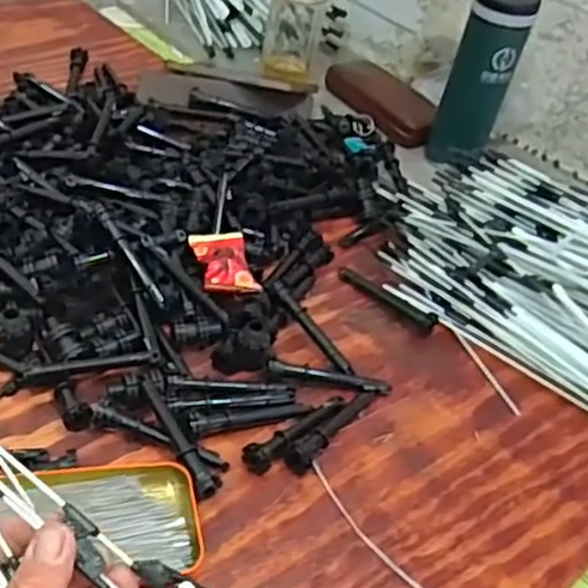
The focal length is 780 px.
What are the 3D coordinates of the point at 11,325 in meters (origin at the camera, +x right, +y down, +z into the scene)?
(-0.204, 0.022, 0.542)

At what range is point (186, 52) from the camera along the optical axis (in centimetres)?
102.1

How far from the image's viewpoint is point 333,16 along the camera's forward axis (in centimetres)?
106.7

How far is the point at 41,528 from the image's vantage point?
32.7cm

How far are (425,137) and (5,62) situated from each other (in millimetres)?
500

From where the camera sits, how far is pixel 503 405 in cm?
61.7

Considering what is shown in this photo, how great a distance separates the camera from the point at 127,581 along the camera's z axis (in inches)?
13.30

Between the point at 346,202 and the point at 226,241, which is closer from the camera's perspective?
the point at 226,241

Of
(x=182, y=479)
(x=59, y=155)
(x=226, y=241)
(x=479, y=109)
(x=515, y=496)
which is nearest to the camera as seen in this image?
(x=182, y=479)

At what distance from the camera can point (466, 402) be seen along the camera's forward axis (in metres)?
0.612

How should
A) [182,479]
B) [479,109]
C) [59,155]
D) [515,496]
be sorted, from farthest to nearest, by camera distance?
[479,109]
[59,155]
[515,496]
[182,479]

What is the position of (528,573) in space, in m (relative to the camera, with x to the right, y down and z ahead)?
(0.149, 0.179, 0.513)

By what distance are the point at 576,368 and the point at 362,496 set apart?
21.8 cm

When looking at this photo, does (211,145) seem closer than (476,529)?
No

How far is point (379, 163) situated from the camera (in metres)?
0.858

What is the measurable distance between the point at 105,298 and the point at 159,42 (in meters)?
0.580

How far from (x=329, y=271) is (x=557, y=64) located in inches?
15.98

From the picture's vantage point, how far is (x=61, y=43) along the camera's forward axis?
94.9 cm

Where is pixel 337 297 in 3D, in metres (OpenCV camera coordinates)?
(0.036, 0.003, 0.678)

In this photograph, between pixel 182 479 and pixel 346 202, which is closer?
pixel 182 479

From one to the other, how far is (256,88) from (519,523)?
0.551 m

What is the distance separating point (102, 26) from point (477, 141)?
509mm

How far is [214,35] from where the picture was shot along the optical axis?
101.0cm
